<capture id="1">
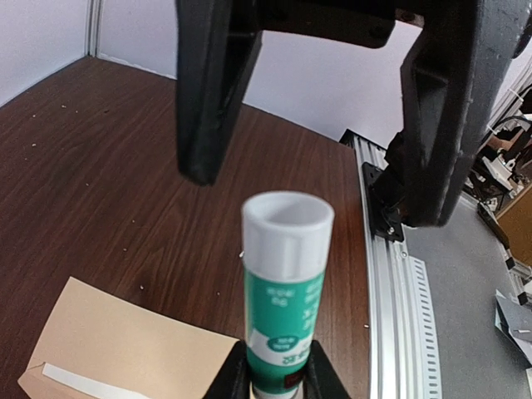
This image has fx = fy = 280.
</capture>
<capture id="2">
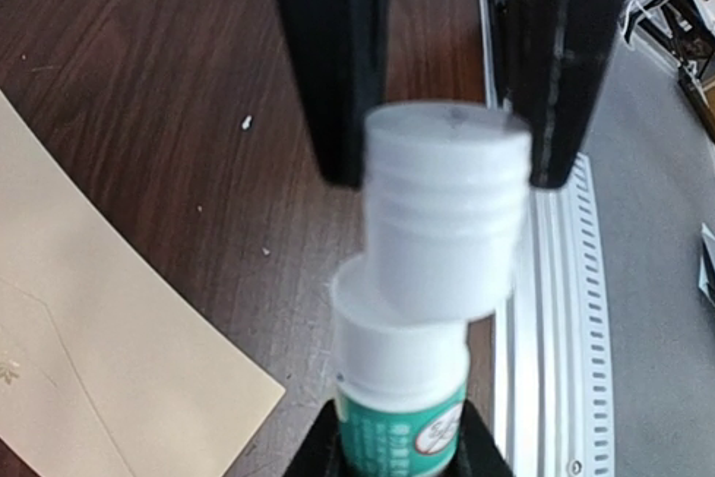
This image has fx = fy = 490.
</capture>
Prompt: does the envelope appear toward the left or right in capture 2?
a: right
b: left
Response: b

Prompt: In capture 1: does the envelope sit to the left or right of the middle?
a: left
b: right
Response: a

